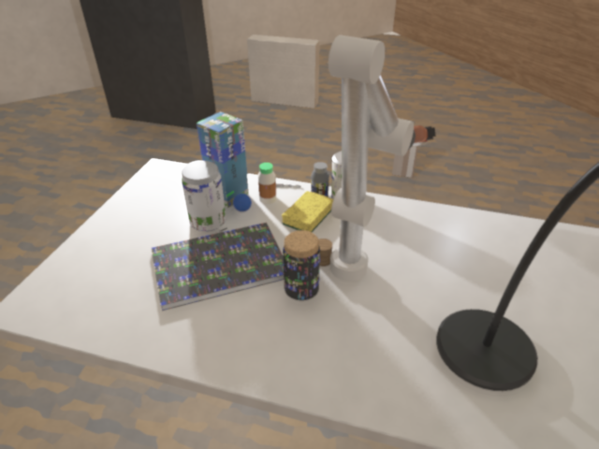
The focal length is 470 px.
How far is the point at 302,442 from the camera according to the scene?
1.566m

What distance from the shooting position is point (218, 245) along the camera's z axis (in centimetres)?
98.0

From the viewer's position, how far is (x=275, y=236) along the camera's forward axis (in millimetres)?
1025

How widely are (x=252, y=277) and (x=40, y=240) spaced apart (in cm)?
192.3

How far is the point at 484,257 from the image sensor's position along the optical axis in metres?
0.967

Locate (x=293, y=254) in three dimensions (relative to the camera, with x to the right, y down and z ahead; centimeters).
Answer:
(-1.0, 5.2, 80.7)

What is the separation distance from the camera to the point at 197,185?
96.3 centimetres

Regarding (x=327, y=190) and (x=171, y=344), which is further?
(x=327, y=190)

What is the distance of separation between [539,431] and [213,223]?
2.302 feet

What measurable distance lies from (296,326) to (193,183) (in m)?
0.361

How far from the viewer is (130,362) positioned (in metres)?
0.773

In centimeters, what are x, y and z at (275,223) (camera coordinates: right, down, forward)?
(-5.4, -0.3, 106.2)

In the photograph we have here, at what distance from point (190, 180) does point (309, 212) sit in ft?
0.871

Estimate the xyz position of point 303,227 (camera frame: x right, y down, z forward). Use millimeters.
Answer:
(9, 7, 1024)

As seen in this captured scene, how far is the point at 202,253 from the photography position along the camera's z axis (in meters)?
0.962

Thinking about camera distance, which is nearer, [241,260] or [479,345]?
[479,345]

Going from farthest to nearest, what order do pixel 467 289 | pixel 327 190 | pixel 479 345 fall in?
pixel 327 190
pixel 467 289
pixel 479 345

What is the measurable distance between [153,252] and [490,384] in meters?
0.667

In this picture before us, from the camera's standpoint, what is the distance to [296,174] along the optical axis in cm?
287.2

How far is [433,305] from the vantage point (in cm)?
86.6

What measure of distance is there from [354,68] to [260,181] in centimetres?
49.2

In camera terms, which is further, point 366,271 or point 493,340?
point 366,271

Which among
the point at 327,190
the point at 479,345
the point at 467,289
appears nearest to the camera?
the point at 479,345
